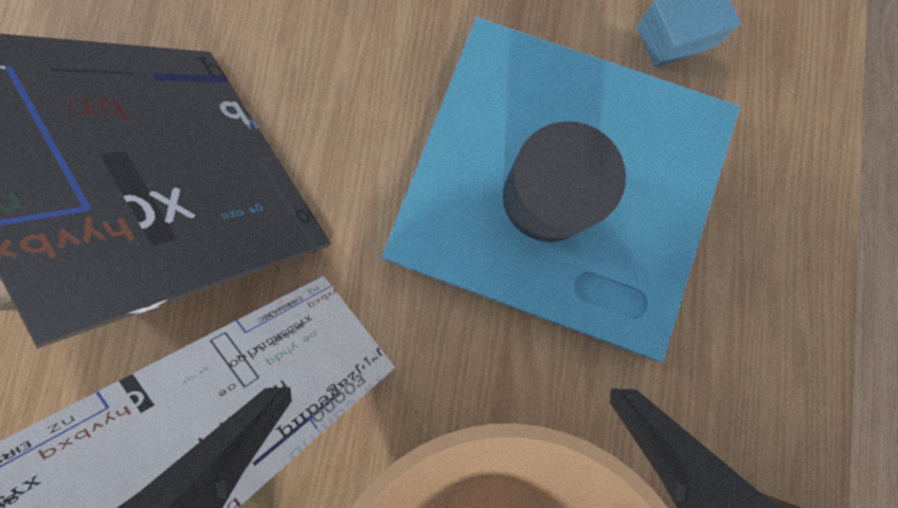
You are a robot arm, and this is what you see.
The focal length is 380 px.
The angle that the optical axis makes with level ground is 83°.
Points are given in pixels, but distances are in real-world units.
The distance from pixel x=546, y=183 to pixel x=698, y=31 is 12.2cm.
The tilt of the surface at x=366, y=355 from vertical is 45°.
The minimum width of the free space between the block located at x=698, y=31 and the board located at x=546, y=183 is 1.4cm.
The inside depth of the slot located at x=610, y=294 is 0.4cm.
